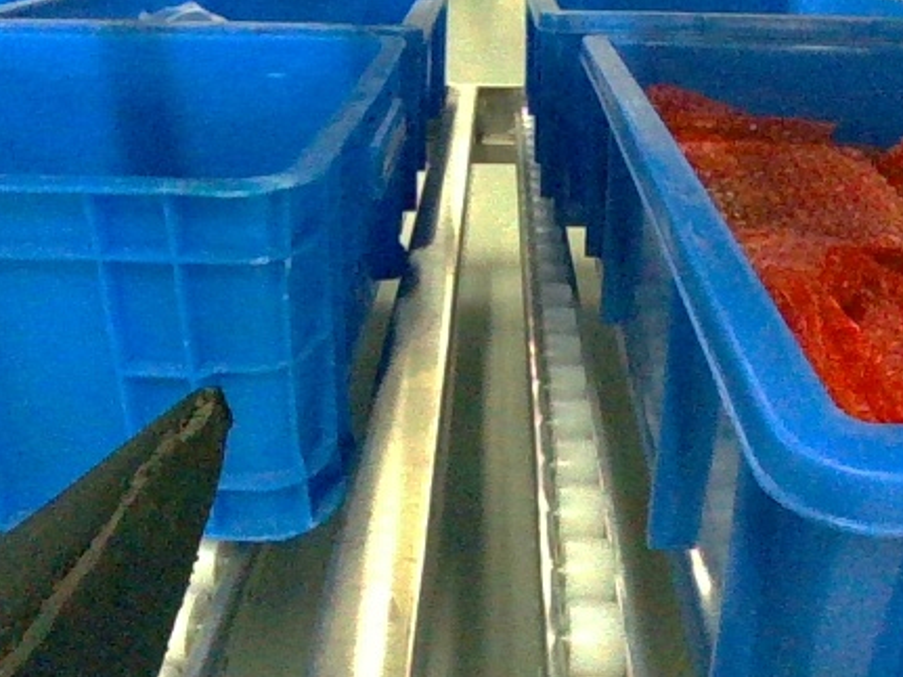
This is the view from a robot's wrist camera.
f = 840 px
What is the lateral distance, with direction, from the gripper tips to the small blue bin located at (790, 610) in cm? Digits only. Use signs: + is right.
6.9
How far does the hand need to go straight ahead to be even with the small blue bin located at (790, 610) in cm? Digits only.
5.6
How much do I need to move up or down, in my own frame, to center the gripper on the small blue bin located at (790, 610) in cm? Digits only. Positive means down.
11.3
